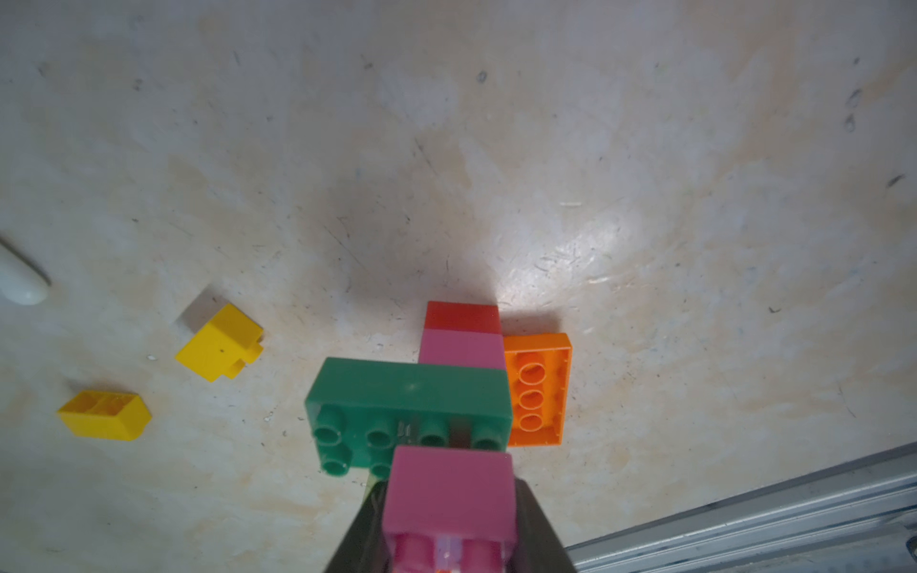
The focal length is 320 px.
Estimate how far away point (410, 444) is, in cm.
8.6
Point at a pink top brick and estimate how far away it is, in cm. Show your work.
Pixel: (450, 498)
Edge pixels: (384, 509), (515, 509)
Span in pixels = 515 - 384 = 131 px
Physical span ≈ 2.9 cm
Depth = focal length × physical span / span in pixels = 320 × 2.9 / 131 = 7.1 cm
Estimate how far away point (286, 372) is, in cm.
17.2
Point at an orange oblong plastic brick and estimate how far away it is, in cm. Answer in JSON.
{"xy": [539, 355], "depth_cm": 14.7}
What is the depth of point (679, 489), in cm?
21.5
